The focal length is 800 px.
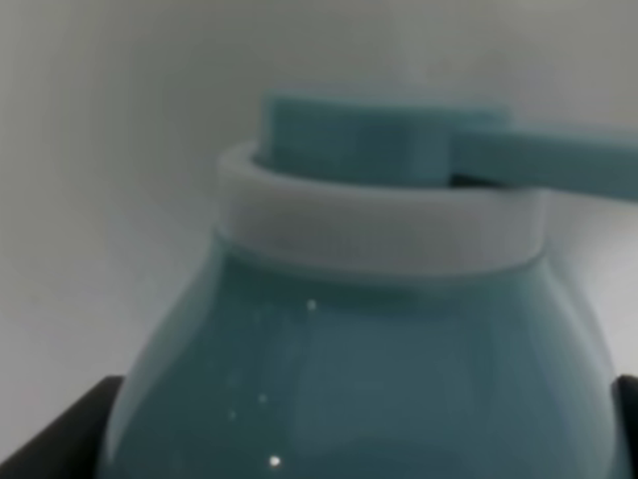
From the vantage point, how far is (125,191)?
16.7cm

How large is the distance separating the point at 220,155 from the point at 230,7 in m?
0.029

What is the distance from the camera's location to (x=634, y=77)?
15.4cm

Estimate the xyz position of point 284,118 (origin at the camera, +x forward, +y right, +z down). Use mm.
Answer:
(155, -7, -23)

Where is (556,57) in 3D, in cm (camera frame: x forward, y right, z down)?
(15.5, 4.6, -3.5)

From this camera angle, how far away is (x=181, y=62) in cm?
15.8

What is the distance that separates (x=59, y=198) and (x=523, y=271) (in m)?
0.095

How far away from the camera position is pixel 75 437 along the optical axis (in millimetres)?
98

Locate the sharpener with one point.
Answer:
[359,408]

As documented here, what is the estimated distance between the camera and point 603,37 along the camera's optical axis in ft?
0.502

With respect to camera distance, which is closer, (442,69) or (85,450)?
(85,450)

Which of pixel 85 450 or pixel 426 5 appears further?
pixel 426 5

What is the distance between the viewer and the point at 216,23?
0.156 meters

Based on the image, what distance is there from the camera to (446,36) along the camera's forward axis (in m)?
0.155

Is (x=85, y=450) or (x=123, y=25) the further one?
(x=123, y=25)

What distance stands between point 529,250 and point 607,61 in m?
0.039

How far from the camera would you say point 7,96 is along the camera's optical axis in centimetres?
16.3

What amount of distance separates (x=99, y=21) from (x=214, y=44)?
0.072 feet
